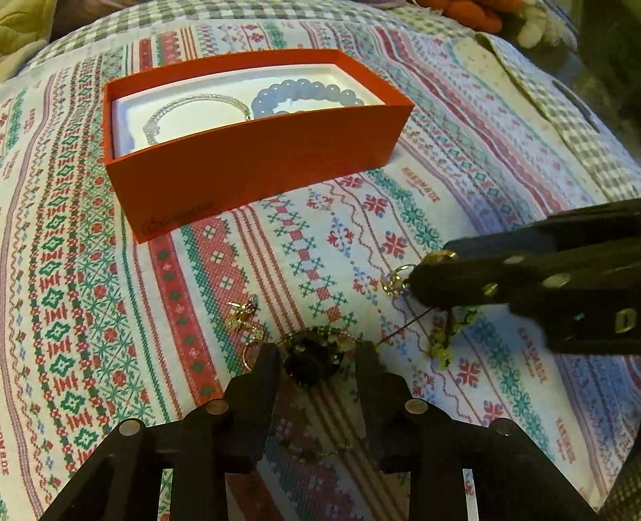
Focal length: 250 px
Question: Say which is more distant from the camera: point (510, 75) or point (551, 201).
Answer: point (510, 75)

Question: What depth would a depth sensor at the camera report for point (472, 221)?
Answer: about 20.0 centimeters

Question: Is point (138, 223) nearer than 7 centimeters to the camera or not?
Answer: no

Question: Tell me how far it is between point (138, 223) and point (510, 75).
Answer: about 59.8 centimeters

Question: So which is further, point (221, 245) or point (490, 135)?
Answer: point (490, 135)

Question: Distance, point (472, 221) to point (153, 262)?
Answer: about 22.1 centimeters

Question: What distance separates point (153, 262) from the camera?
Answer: about 14.0 centimeters

